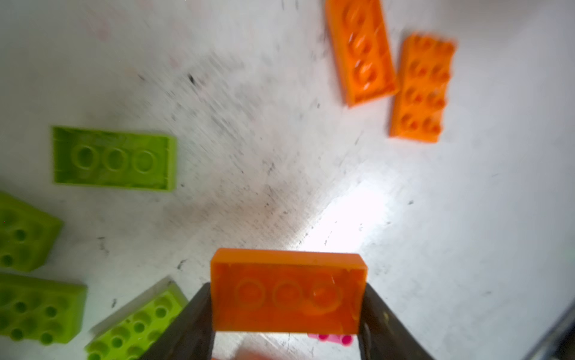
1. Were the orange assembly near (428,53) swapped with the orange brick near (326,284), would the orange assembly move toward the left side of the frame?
yes
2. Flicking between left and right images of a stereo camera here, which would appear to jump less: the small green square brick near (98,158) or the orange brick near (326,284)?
the small green square brick
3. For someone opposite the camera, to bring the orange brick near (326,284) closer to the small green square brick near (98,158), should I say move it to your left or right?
right
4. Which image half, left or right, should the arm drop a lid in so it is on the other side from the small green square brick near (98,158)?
right
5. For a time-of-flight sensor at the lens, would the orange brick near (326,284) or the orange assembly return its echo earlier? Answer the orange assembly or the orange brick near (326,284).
the orange brick
